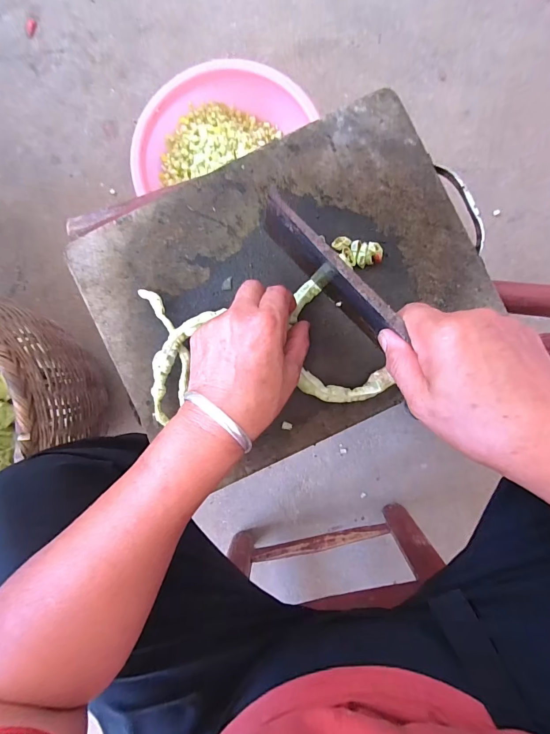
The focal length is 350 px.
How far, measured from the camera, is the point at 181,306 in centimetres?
33.7

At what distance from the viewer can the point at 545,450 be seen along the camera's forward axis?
16.9 centimetres

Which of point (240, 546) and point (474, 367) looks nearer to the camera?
point (474, 367)

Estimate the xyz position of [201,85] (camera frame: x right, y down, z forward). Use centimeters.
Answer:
(-12.7, -48.2, 60.4)

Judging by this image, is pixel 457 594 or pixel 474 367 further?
pixel 457 594

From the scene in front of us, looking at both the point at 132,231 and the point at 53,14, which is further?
the point at 53,14

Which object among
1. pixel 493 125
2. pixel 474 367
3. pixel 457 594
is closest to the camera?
pixel 474 367

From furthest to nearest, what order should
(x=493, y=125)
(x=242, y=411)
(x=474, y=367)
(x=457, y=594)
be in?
(x=493, y=125), (x=457, y=594), (x=242, y=411), (x=474, y=367)

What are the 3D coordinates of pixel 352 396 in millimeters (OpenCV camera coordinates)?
(71, 27, 322)

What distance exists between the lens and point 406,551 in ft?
1.946

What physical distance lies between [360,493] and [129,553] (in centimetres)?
60.9

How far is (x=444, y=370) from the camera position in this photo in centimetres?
19.6

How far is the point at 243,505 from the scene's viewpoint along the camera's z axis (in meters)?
0.744

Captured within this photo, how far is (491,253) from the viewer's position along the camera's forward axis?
71.5 centimetres

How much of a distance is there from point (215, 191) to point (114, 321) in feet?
0.521

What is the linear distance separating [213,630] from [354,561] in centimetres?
49.3

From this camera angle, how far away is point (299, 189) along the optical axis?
0.337 m

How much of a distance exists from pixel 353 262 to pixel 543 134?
2.205 feet

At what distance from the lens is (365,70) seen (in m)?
0.696

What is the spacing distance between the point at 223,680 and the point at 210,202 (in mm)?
445

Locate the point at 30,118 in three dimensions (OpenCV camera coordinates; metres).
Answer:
(-0.502, -0.510, 0.723)

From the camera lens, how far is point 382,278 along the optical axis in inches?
13.32

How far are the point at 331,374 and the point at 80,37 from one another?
0.900 metres
